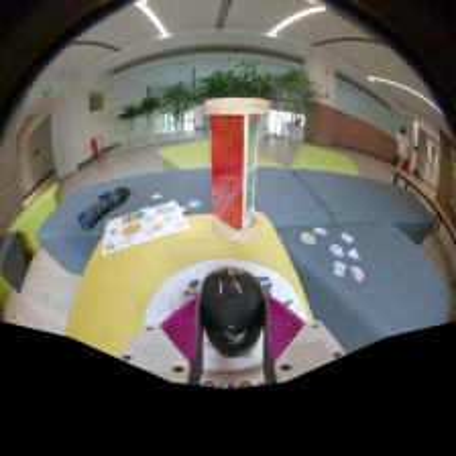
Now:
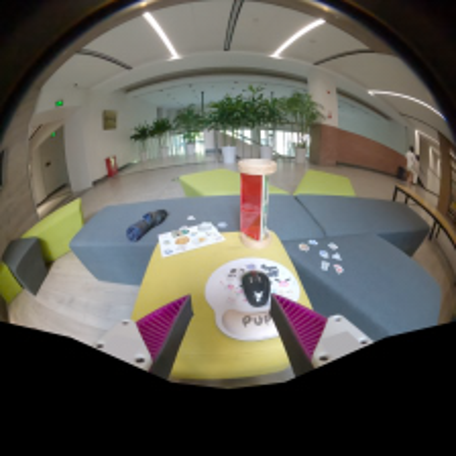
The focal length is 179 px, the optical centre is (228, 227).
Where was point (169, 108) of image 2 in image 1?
[159, 88]
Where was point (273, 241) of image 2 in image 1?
[264, 229]
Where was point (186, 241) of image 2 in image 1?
[136, 229]
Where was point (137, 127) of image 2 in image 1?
[124, 106]
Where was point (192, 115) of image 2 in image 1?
[181, 92]
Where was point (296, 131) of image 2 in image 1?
[290, 110]
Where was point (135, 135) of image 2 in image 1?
[122, 114]
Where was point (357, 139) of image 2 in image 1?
[354, 122]
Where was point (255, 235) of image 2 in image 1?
[235, 220]
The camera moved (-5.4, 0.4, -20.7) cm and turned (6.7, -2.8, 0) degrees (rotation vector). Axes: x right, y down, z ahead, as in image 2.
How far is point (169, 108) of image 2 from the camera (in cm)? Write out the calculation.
In image 1: (159, 88)
Lens distortion: too large to triangulate
Depth by eye ≈ 613.5 cm
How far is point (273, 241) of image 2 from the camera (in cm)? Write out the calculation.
In image 1: (264, 229)
Lens distortion: small
With the camera's turn undone = (264, 229) rotated by (-6.7, 2.8, 0) degrees = (274, 250)
Parallax in y = 250 − 241 = 9 px, too small to triangulate
Depth by eye ≈ 57.8 cm
